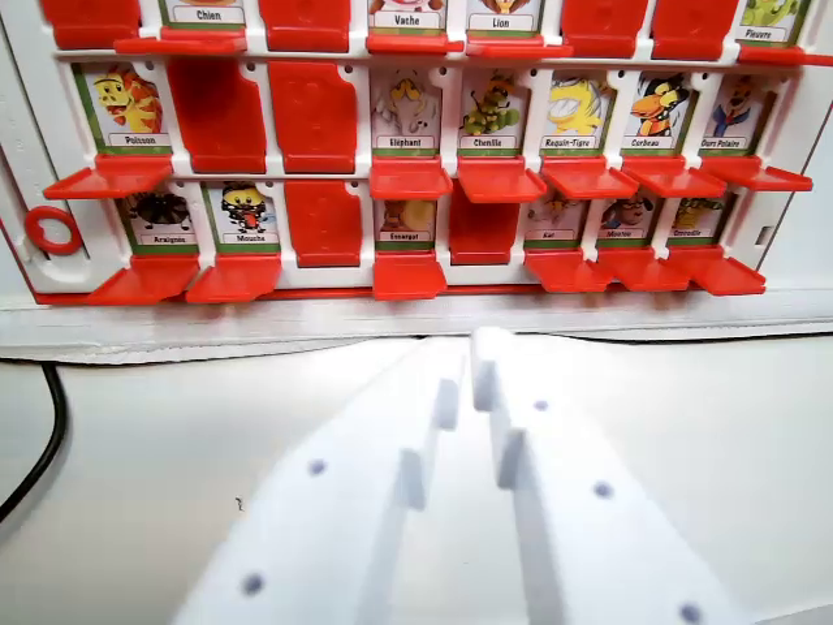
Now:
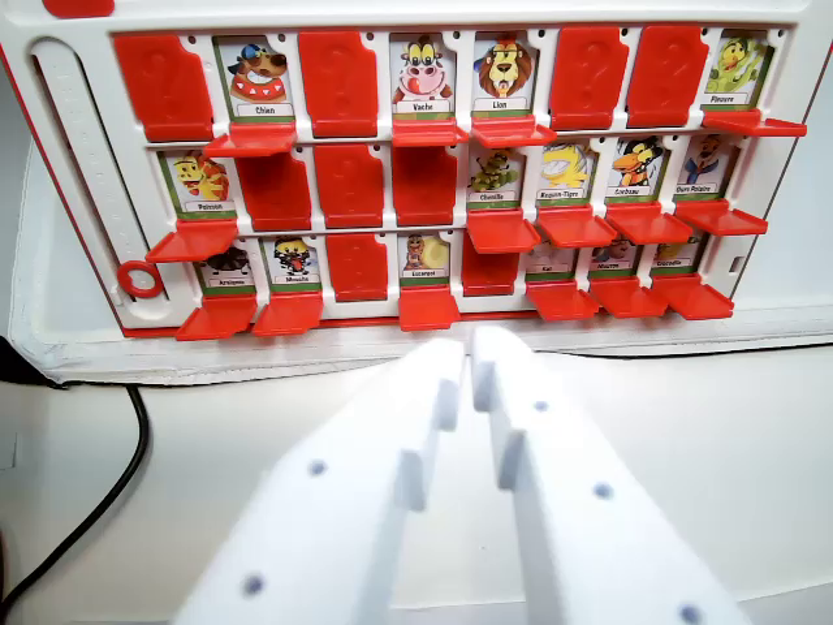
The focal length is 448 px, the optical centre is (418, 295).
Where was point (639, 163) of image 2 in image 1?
[662, 108]
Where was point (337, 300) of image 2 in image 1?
[299, 265]
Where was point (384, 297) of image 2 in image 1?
[356, 263]
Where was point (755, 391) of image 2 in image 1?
[773, 383]
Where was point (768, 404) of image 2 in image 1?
[787, 397]
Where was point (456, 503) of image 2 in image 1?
[436, 508]
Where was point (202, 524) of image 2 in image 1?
[129, 531]
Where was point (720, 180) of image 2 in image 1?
[750, 134]
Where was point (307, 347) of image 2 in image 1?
[262, 321]
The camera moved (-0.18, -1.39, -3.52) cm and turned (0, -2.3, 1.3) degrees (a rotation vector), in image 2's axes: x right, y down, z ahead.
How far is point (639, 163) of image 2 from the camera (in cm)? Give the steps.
In image 1: (662, 108)
Lens distortion: small
Corrected for the turn = (662, 108) rotated by (0, 2.3, -1.3) degrees = (681, 98)
Shift in y = 98 - 163 = -65 px
Pixels from centre = 98 - 295 = -197 px
Depth = (focal length * move down - pixels from centre * move ahead) / shift = (448 * (-1.39) - (-197) * (-3.52)) / (-65) = (-622.72 - 693.44) / (-65) = -1316.16 / (-65) = 20.2 cm
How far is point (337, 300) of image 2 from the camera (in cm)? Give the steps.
In image 1: (299, 265)
Lens distortion: small
Corrected for the turn = (299, 265) rotated by (0, 2.3, -1.3) degrees = (317, 268)
Shift in y = 268 - 300 = -32 px
Pixels from centre = 268 - 295 = -27 px
Depth = (focal length * move down - pixels from centre * move ahead) / shift = (448 * (-1.39) - (-27) * (-3.52)) / (-32) = (-622.72 - 95.04) / (-32) = -717.76 / (-32) = 22.4 cm
